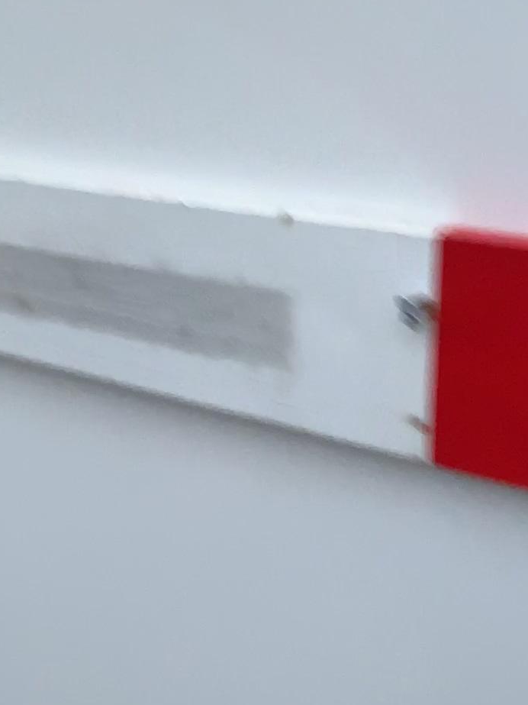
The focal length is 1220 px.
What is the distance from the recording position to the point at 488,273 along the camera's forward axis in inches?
27.5

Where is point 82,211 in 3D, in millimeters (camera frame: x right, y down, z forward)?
(-130, -101, 875)

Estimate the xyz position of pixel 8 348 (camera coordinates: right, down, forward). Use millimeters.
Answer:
(-203, -3, 964)

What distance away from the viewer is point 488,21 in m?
0.67

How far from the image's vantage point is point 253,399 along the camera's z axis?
0.82 m

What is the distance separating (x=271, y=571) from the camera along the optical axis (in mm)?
891

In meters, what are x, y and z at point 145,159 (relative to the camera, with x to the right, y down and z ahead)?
(-0.08, -0.13, 0.85)

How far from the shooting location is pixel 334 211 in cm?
76

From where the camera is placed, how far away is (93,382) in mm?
928

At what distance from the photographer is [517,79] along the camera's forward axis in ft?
2.22

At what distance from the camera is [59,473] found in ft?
3.27

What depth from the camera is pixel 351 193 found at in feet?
2.48
